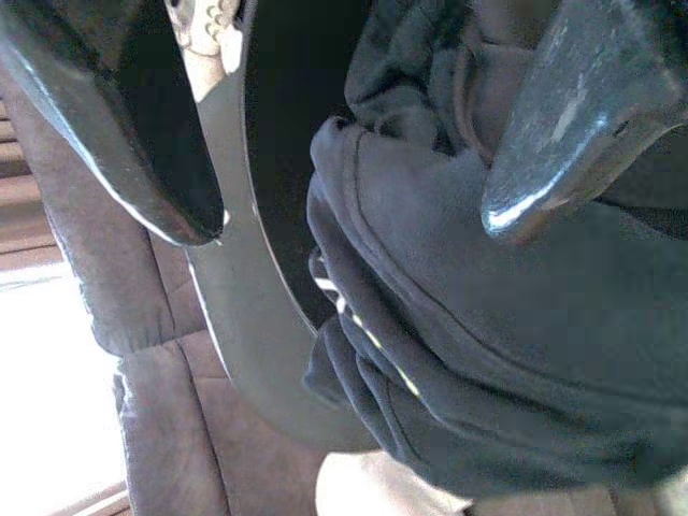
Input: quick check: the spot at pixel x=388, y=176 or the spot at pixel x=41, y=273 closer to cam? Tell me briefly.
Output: The spot at pixel x=388, y=176 is nearer the lens.
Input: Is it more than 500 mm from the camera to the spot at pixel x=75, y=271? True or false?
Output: True.
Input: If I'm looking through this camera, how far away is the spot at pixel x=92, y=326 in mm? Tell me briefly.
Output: 1016 mm.
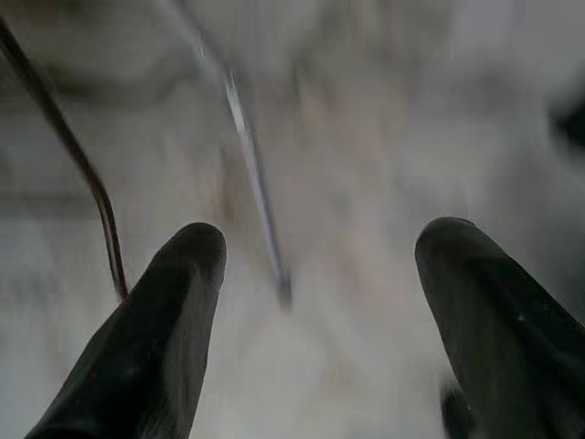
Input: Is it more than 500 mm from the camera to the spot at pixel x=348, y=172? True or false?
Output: True.
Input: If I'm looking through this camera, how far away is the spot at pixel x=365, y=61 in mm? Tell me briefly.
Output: 832 mm.
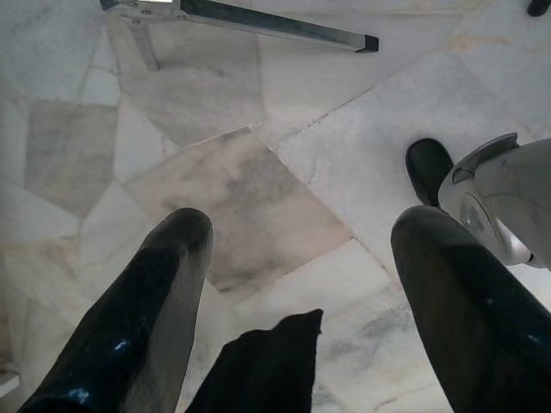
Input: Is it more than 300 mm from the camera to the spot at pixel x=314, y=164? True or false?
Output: True.
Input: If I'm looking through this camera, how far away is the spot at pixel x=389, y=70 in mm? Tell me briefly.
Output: 573 mm.
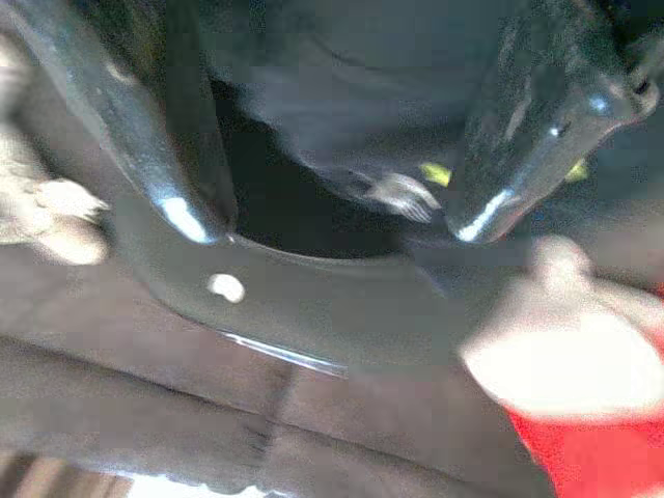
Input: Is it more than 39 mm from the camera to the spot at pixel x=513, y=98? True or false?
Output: True.
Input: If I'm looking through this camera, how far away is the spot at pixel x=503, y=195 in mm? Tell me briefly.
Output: 77 mm.
